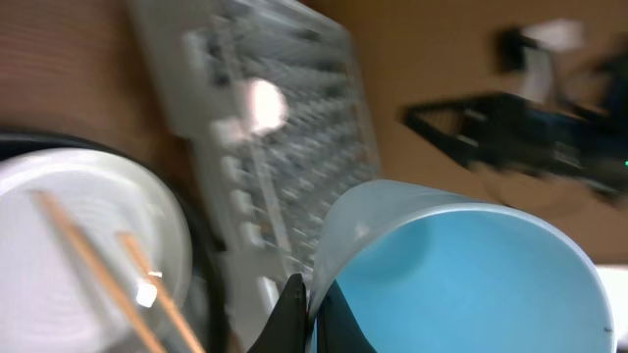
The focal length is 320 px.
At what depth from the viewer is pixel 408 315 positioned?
132 millimetres

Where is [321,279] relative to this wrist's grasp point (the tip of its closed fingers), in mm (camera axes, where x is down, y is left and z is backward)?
(-8, -3, 17)

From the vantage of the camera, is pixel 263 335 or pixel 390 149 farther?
pixel 390 149

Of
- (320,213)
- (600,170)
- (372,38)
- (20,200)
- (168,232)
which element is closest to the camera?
(20,200)

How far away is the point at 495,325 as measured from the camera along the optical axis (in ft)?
0.37

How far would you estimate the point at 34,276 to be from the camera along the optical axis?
234 millimetres

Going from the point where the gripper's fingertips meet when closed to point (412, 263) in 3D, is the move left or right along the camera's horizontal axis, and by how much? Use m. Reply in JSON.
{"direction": "right", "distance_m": 0.045}

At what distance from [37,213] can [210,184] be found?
0.16m

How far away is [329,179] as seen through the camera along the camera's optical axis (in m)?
0.66

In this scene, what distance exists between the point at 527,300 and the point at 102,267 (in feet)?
1.02

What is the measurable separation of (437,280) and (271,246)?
0.850 ft

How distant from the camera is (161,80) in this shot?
0.36m

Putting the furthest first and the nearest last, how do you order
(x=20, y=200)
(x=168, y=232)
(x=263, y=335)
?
(x=168, y=232) → (x=20, y=200) → (x=263, y=335)

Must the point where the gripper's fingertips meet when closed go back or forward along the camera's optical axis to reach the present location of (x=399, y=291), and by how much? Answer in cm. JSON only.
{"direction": "forward", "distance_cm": 4.5}

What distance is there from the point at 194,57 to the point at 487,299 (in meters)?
0.34

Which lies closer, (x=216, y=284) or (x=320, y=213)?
(x=216, y=284)

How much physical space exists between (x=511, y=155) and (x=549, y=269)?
0.20m

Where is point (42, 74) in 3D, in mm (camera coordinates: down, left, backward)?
(-87, 228, -265)

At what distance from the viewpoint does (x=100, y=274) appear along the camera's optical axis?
0.886ft

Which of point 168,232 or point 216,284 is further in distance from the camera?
point 216,284

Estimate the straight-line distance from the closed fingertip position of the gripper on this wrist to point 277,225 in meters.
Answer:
0.27

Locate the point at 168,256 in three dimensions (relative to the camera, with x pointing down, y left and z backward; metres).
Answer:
(0.082, 0.152, -0.328)

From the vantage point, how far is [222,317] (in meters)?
0.38

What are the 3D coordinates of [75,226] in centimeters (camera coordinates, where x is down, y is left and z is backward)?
(4.1, 19.9, -26.1)

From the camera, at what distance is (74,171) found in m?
0.26

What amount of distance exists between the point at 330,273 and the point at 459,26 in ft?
2.70

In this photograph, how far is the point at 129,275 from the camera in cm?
29.7
